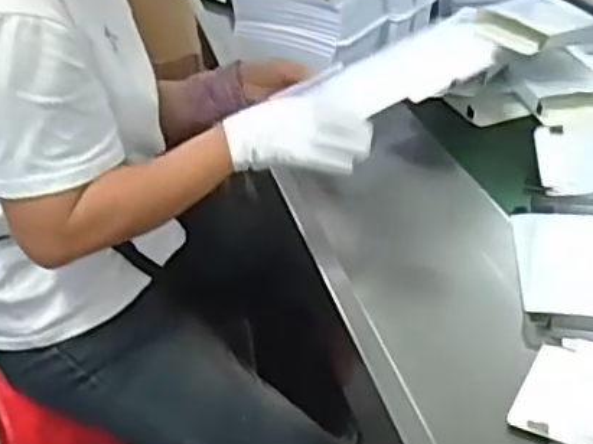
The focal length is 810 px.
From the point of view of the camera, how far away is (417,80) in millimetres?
992

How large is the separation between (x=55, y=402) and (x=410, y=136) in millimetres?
615

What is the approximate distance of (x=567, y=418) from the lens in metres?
0.651

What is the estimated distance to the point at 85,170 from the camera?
86.1cm

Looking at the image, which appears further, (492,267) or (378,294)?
(378,294)

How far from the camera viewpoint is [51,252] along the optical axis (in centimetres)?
89.6

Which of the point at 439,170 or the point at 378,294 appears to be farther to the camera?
the point at 439,170

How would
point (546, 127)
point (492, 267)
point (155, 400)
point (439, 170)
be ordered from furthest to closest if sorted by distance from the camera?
point (439, 170) → point (546, 127) → point (155, 400) → point (492, 267)

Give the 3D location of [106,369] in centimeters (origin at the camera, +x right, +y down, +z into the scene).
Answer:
(-22.1, 17.2, 97.4)

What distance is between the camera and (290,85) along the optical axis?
3.590 ft

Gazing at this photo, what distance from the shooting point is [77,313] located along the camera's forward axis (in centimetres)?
96.8

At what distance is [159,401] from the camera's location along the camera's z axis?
38.01 inches

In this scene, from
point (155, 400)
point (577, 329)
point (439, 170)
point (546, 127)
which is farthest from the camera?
point (439, 170)

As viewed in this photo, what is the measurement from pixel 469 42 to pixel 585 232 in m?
0.321

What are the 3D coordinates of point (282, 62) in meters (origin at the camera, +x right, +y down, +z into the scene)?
(-0.020, -0.223, 1.129)

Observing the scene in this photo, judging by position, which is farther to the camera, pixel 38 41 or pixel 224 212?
pixel 224 212

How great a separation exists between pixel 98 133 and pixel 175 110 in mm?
270

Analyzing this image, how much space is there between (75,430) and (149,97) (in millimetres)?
440

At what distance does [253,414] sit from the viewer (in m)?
0.951

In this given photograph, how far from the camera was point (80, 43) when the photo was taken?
85.7 centimetres

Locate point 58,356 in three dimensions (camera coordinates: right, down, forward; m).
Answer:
(-0.280, 0.159, 0.987)

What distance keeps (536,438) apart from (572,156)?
1.503 feet

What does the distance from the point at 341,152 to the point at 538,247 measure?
0.787 feet
